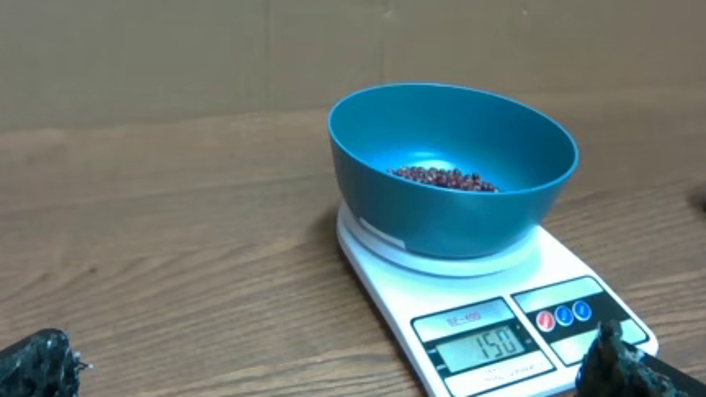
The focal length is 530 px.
Query: Hey, how wide's the blue bowl?
Result: approximately 6.1in
Query: how far away is the blue bowl from the camera in this shot
Result: approximately 17.3in
Query: Say the depth of the white scale.
Result: approximately 12.7in
